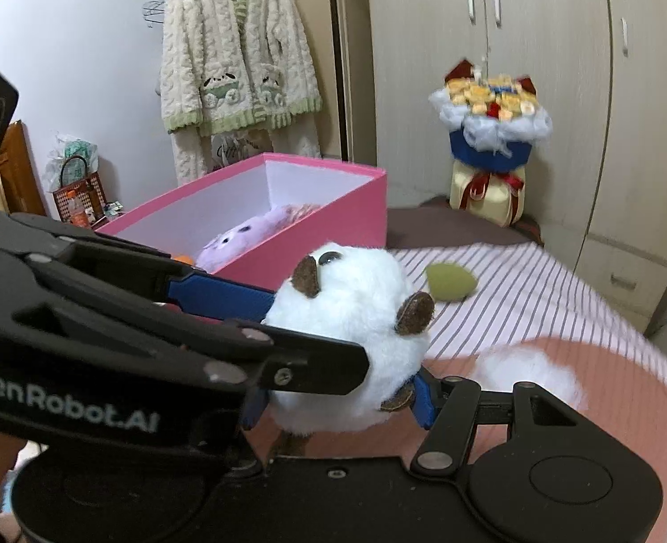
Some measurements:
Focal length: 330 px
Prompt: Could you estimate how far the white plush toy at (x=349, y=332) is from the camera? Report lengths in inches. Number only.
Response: 4

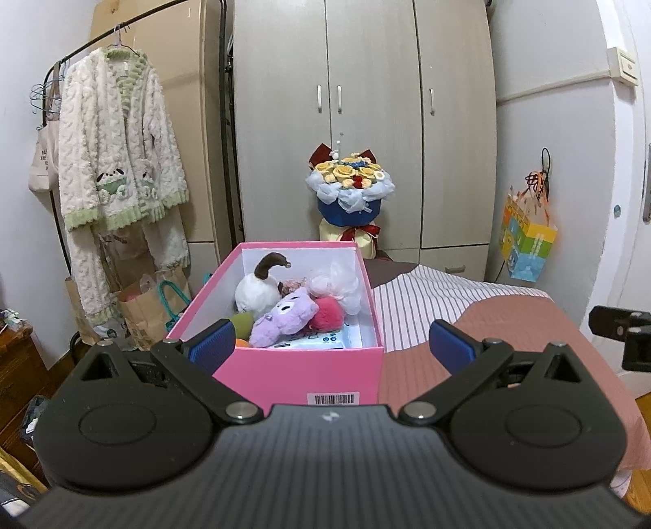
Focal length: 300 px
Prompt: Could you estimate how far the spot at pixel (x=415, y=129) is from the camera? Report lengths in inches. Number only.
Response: 41

